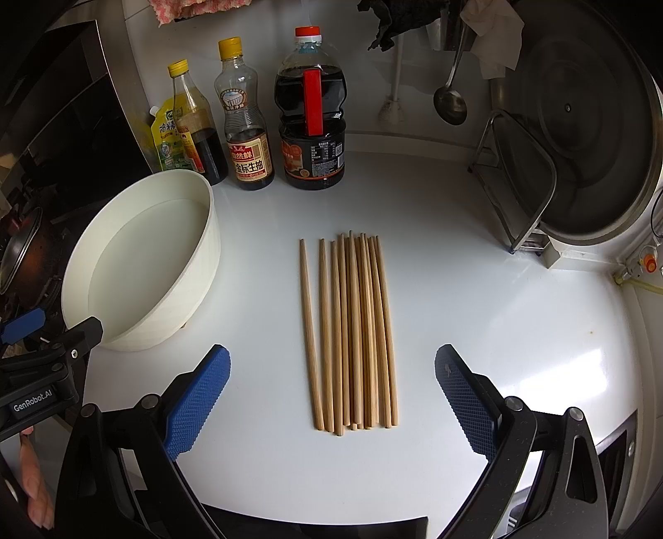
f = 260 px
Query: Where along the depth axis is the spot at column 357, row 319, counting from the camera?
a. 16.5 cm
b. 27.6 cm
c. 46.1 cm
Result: b
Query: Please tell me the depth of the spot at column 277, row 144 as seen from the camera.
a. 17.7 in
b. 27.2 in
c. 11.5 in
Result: a
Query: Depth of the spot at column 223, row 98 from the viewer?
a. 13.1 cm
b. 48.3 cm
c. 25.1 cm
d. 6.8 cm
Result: c
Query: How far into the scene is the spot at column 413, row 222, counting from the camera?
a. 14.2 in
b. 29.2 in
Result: a
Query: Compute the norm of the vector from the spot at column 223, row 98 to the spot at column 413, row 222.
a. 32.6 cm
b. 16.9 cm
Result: a
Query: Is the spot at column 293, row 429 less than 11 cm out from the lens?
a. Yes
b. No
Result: b
